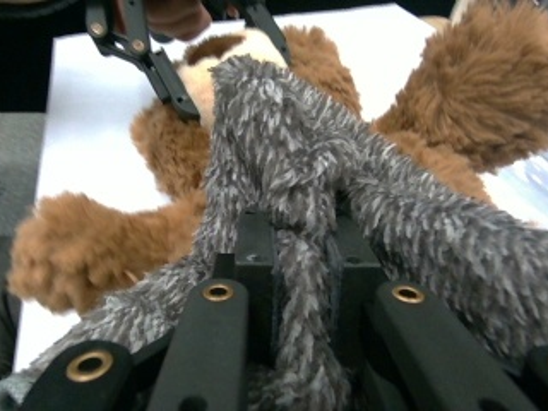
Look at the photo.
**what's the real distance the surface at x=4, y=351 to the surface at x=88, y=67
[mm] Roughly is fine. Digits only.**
296

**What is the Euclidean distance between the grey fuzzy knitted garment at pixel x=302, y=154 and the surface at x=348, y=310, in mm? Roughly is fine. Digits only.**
39

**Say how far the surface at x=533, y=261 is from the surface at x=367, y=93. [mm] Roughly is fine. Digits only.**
350

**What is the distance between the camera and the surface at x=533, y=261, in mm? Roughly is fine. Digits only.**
74

